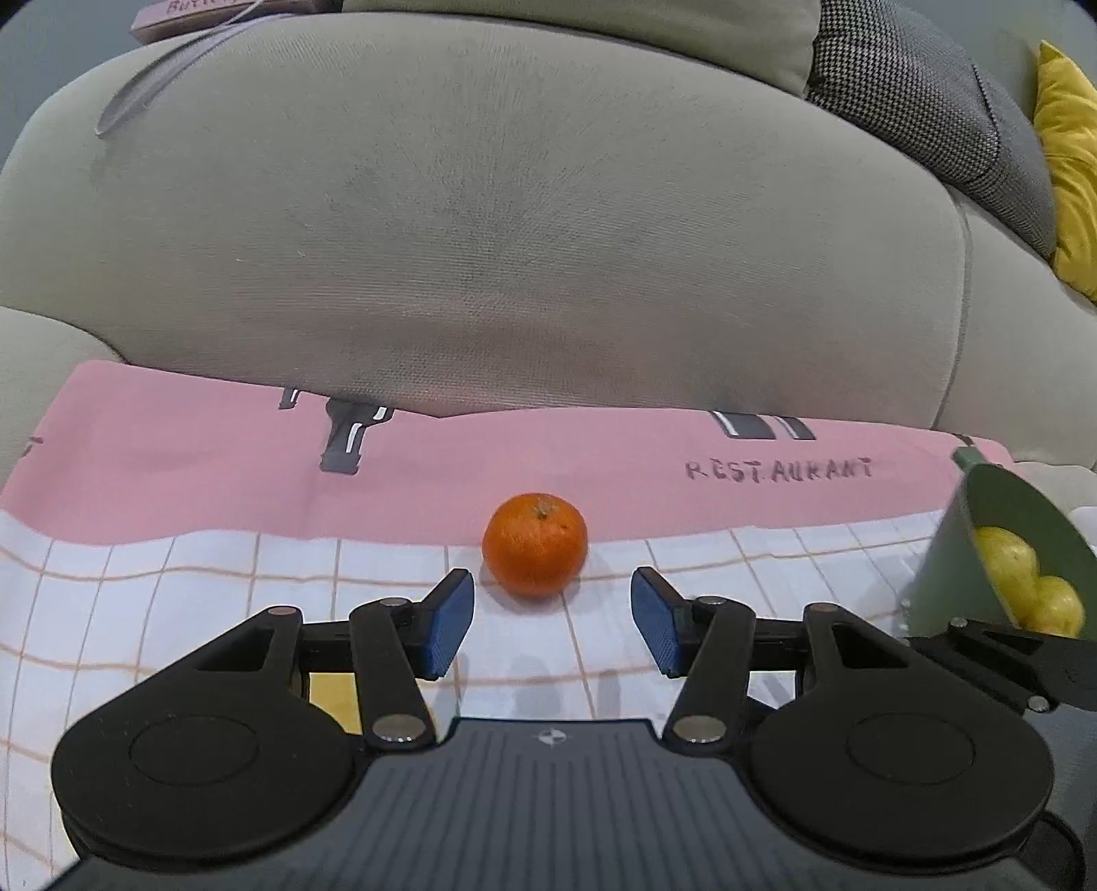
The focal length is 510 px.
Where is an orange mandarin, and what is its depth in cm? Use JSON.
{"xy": [535, 554], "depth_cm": 19.4}
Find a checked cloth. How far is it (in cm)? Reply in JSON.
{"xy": [171, 583], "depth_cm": 17.2}
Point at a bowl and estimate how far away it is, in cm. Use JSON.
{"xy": [960, 569], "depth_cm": 16.4}
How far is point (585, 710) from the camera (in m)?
0.173
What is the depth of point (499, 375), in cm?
32.8
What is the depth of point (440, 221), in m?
0.284
